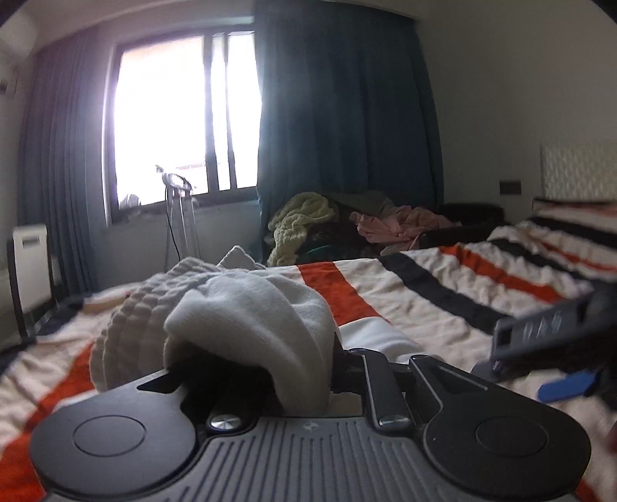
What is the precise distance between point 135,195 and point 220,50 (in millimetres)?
1251

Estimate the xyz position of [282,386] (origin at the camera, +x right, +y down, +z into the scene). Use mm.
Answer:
(-8, 32, 73)

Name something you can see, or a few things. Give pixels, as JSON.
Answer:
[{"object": "white garment", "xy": [247, 317]}]

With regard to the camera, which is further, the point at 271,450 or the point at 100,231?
the point at 100,231

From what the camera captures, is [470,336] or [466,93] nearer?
[470,336]

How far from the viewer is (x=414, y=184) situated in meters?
2.009

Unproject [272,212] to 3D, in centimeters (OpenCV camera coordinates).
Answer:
(-24.1, -33.7, 169.4)

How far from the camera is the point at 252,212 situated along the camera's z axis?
69.11 inches

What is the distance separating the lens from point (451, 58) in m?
1.550

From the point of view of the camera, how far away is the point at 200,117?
1.708 m

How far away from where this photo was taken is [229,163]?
180.2 centimetres

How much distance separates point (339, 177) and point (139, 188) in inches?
54.77

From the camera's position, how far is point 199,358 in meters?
0.080

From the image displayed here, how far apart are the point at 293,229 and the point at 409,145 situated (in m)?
1.205

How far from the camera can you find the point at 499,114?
1.345 meters

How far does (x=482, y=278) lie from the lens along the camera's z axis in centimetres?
56.9

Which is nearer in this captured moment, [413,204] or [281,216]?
[281,216]

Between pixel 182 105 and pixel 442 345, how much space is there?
213.1cm
